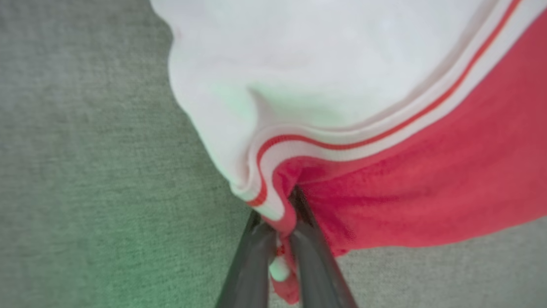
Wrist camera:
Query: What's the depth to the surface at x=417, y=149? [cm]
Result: 9.2cm
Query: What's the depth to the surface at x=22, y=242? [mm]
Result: 79mm
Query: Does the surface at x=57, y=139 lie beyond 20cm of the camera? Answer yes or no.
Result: no
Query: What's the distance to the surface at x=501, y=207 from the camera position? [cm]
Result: 10.5cm
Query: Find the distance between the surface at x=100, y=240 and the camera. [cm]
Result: 8.3cm
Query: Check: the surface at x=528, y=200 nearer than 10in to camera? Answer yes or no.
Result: yes
